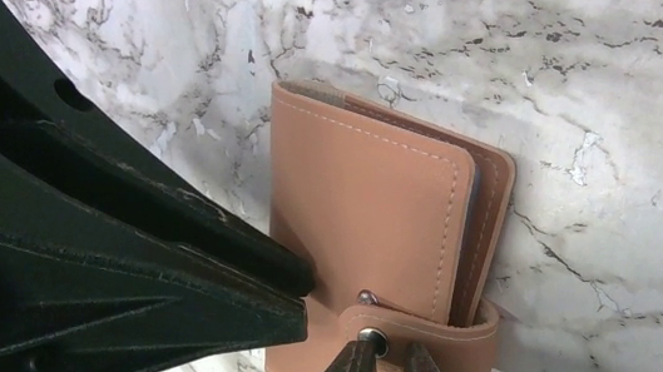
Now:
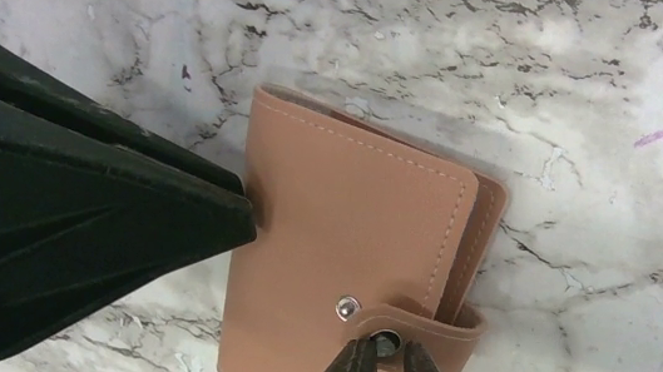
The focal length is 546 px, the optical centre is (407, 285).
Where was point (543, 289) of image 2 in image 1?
[572, 307]
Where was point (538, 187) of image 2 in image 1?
[567, 181]
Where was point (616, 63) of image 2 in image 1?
[661, 24]
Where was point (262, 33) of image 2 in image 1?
[309, 13]
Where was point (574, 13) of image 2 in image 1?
out of view
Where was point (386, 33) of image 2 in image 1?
[416, 5]
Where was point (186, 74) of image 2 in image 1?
[251, 59]
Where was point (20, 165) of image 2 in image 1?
moved
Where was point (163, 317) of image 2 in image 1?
hidden
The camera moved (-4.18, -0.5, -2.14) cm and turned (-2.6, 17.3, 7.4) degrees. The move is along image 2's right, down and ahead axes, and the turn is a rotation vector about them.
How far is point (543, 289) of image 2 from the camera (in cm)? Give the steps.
In image 1: (572, 307)
Lens distortion: small
With the camera's turn undone = (572, 307) rotated by (2.6, -17.3, -7.4) degrees = (403, 272)
Disparity in x = 403 - 543 = -140 px
Pixels from centre = 403 - 407 = -4 px
Depth = (focal length * move right - pixels from centre * move ahead) / disparity = (546 * (-4.18) - (-4) * (-2.14)) / (-140) = (-2282.28 - 8.56) / (-140) = -2290.84 / (-140) = 16.4 cm
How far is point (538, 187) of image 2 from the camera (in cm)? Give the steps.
In image 1: (567, 181)
Lens distortion: small
With the camera's turn undone = (567, 181) rotated by (2.6, -17.3, -7.4) degrees = (383, 151)
Disparity in x = 383 - 538 = -155 px
Pixels from centre = 383 - 407 = -24 px
Depth = (focal length * move right - pixels from centre * move ahead) / disparity = (546 * (-4.18) - (-24) * (-2.14)) / (-155) = (-2282.28 - 51.36) / (-155) = -2333.64 / (-155) = 15.1 cm
